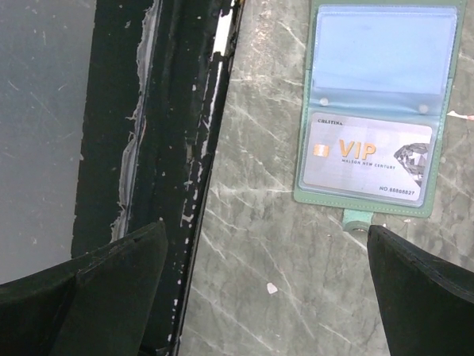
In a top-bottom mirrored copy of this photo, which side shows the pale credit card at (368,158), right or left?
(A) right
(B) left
(A) right
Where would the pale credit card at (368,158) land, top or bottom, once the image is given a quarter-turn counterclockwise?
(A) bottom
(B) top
(B) top
